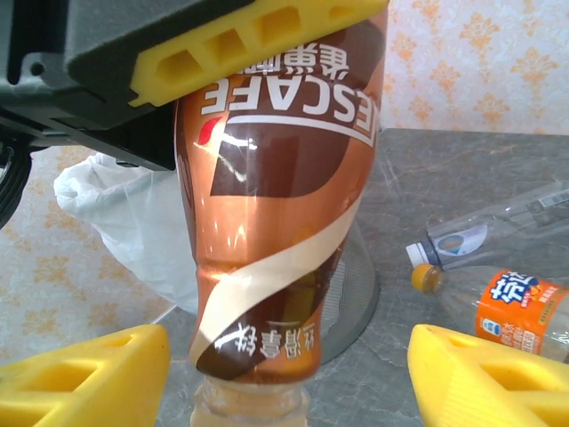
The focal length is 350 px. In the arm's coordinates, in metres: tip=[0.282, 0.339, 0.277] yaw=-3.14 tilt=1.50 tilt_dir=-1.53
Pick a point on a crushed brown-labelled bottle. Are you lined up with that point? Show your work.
Crushed brown-labelled bottle: at (276, 223)
Spot straight below the gripper: (289, 341)
Gap right in the picture ~ 0.015 m (as if seen from straight overhead; perspective puts the point's pixel left of the landing spot)
Gap up in the picture ~ -0.003 m
Picture right, in the arm's axes = (cos(yaw), sin(yaw)) = (cos(-3.14), sin(-3.14)) = (-1.000, -0.002)
Picture up, in the arm's axes = (-sin(yaw), cos(yaw)) = (0.002, -1.000)
Move = gap right * picture right + gap up * picture up = 0.015 * (-1.000, -0.002) + (-0.003) * (0.002, -1.000) = (-0.015, 0.003) m
Goal = tip + move = (0.282, 0.339) + (-0.015, 0.003) = (0.267, 0.342) m
Distance to move = sqrt((-0.015)**2 + 0.003**2) = 0.015 m
Lined up (within 0.02 m)? 0.015 < 0.02, so yes
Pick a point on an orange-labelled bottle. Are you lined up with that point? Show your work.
Orange-labelled bottle: at (520, 307)
Spot straight below the gripper: (289, 341)
Gap right in the picture ~ 0.105 m
Gap up in the picture ~ 0.127 m
Picture right, in the arm's axes = (cos(yaw), sin(yaw)) = (cos(-3.14), sin(-3.14)) = (-1.000, -0.002)
Picture up, in the arm's axes = (-sin(yaw), cos(yaw)) = (0.002, -1.000)
Move = gap right * picture right + gap up * picture up = 0.105 * (-1.000, -0.002) + 0.127 * (0.002, -1.000) = (-0.105, -0.127) m
Goal = tip + move = (0.282, 0.339) + (-0.105, -0.127) = (0.177, 0.212) m
Distance to move = sqrt((-0.105)**2 + (-0.127)**2) = 0.165 m
Lined up (within 0.02 m)? 0.165 >= 0.02, so no
